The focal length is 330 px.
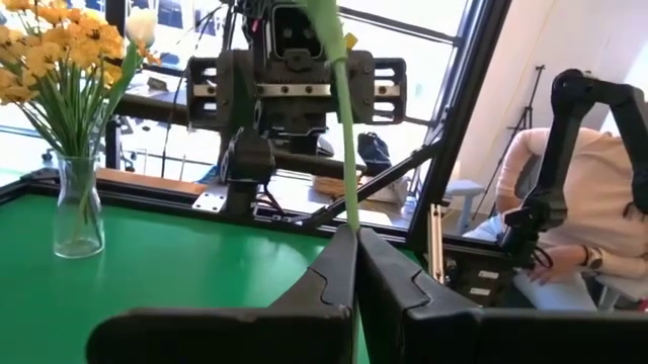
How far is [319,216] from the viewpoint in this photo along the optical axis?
0.641m

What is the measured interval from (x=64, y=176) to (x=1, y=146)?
3240 mm

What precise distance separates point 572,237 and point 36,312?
1301 millimetres

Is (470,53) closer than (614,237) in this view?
Yes

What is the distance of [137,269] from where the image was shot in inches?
17.48

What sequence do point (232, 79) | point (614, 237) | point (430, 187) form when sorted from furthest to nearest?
point (614, 237), point (430, 187), point (232, 79)

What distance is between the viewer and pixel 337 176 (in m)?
0.980

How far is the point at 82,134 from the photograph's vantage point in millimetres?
394

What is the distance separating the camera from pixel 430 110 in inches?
134.70

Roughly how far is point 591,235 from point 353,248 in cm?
124.5

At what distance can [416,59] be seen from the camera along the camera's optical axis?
3292 millimetres

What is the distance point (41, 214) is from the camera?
0.513 metres

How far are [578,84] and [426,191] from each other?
0.320 meters

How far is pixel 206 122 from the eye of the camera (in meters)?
0.262

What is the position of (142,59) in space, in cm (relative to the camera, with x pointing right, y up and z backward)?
(-21.2, 14.5, -37.2)

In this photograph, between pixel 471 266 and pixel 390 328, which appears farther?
pixel 471 266

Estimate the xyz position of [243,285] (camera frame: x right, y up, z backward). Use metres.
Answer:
(-0.118, -0.142, -0.462)
